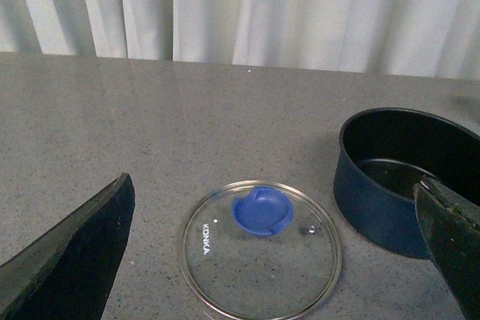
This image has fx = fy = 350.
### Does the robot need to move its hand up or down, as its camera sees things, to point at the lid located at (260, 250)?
Down

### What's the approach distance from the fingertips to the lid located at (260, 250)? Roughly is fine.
16 cm

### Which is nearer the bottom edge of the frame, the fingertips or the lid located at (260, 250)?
The lid located at (260, 250)

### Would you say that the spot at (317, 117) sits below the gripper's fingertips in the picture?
No

